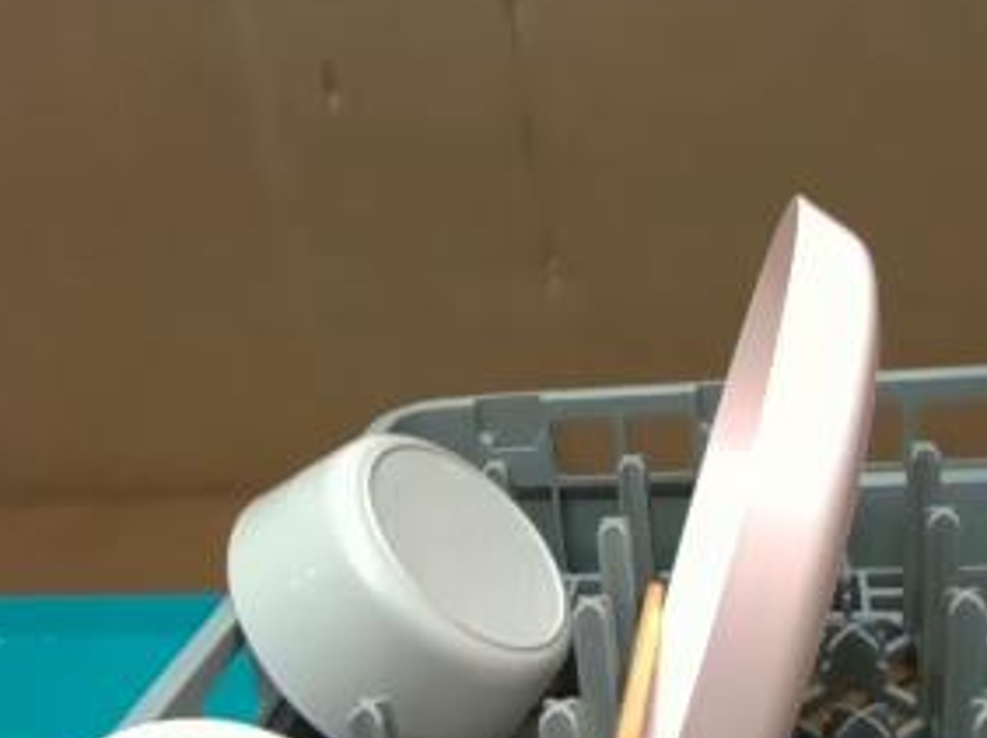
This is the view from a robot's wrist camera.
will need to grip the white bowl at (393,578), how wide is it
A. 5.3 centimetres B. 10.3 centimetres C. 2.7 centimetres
B

